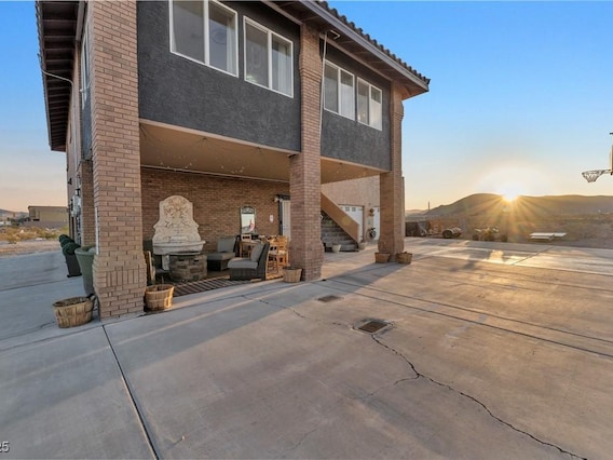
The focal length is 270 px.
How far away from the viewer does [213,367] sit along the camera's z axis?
9.72ft

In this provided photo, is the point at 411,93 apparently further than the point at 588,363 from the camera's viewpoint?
Yes

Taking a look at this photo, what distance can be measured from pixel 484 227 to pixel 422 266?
866 inches

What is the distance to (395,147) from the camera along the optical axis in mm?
10341

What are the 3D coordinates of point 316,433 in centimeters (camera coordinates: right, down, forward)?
(7, 153, 207)

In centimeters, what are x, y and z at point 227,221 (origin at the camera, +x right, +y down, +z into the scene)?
(-344, -34, 1164)

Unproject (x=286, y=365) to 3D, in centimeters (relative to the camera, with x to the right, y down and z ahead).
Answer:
(-23, 152, 305)

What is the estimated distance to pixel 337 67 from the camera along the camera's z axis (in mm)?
8214

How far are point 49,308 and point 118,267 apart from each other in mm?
2140

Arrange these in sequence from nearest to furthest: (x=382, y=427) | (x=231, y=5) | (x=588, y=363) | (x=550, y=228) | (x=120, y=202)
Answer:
1. (x=382, y=427)
2. (x=588, y=363)
3. (x=120, y=202)
4. (x=231, y=5)
5. (x=550, y=228)

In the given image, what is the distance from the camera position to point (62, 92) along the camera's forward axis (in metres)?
9.51

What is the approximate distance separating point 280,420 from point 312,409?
0.30 metres

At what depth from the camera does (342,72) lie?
851 cm

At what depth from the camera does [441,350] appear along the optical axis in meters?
3.52

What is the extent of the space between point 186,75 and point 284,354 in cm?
519

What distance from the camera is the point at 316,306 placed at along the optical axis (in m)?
5.23

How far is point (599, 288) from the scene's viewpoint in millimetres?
6785

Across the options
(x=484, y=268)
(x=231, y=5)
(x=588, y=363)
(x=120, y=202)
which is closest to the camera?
(x=588, y=363)

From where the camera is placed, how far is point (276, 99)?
6.63 m

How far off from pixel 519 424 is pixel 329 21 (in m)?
8.08

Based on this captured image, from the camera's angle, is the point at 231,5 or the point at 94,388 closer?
the point at 94,388

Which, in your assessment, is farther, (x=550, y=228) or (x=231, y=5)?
(x=550, y=228)

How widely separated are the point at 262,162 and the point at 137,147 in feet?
16.0
